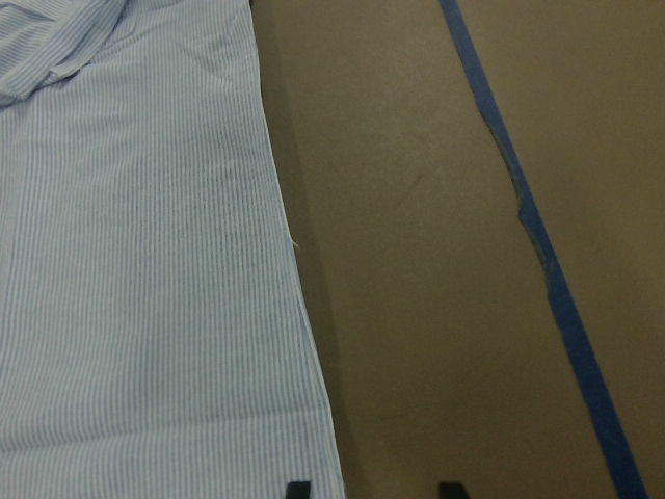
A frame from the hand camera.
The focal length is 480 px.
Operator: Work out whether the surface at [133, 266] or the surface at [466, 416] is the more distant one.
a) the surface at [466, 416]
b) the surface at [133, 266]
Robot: b
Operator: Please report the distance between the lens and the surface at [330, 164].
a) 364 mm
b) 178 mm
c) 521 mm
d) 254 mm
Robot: d
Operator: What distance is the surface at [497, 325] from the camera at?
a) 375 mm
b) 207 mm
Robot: b
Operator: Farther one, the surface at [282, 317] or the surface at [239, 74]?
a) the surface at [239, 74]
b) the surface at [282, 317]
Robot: a
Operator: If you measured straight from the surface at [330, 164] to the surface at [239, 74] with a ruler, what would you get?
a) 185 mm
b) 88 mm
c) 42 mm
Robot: b
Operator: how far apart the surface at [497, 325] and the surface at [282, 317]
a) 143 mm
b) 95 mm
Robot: b
